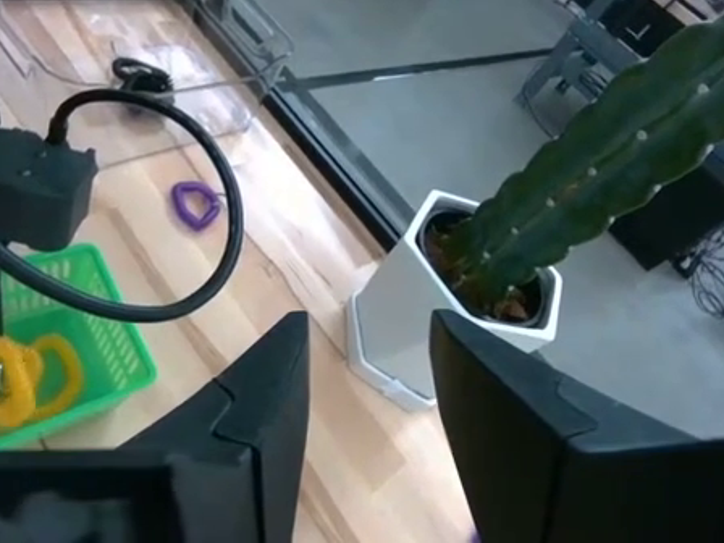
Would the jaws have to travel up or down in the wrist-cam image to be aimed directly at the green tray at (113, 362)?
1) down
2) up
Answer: 1) down
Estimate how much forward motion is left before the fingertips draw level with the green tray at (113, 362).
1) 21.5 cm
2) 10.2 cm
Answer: 1) 21.5 cm
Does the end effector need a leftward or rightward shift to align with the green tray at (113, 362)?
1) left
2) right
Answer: 1) left
